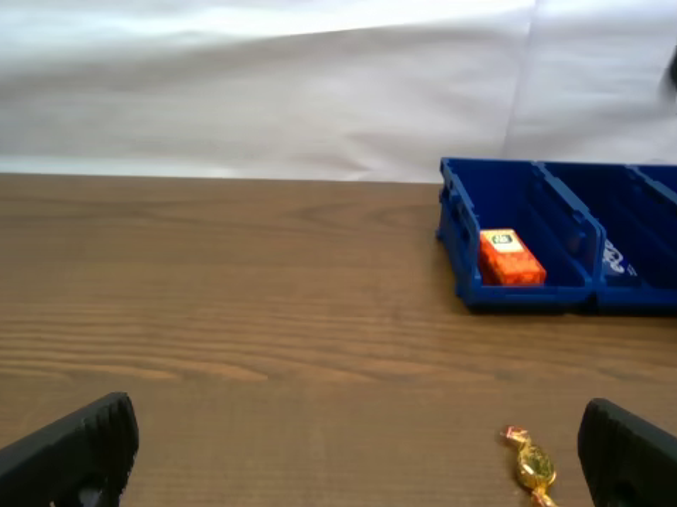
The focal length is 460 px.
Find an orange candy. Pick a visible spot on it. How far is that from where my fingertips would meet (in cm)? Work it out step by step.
Where the fingertips would meet: at (349, 426), depth ~ 9.6 cm
Orange candy: at (510, 266), depth ~ 36.9 cm
Ahead = object depth - fingertip depth = 36.9 - 9.6 = 27.3 cm
Right of the fingertips ~ 13.0 cm
Down from the fingertips ~ -2.7 cm
Distance = sqrt(ahead**2 + right**2 + down**2) = sqrt(27.3**2 + 13.0**2 + (-2.7)**2) = 30.4 cm
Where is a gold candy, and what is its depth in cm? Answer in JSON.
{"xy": [536, 473], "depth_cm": 25.5}
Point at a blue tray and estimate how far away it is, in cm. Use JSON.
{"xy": [672, 211], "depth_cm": 39.7}
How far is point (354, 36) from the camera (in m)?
0.511
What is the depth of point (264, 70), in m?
0.532
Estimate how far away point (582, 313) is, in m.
0.391
